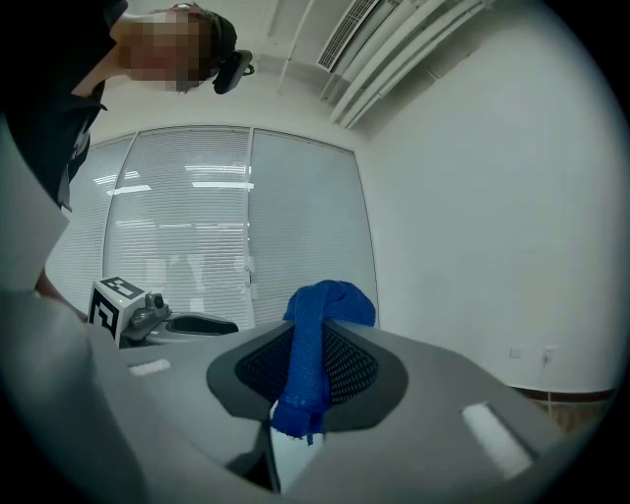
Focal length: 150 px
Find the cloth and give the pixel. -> (313, 340)
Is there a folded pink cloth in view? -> No
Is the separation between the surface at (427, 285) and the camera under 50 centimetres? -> No
